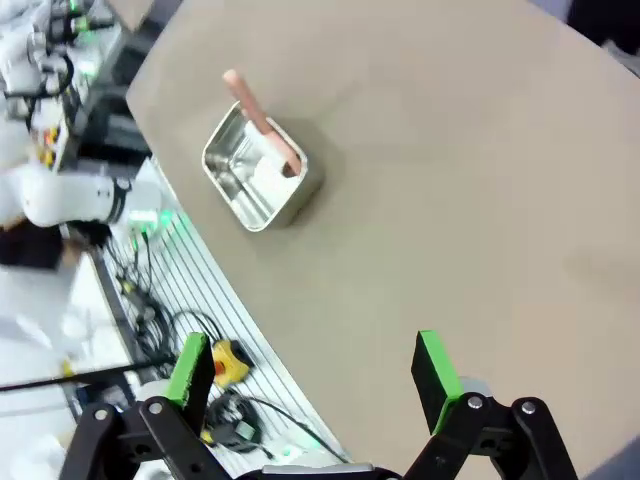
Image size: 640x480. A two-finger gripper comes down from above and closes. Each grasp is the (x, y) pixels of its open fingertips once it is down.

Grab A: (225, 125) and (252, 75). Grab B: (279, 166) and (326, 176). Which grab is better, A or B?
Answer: A

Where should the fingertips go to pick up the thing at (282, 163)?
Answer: [[271, 172], [319, 149]]

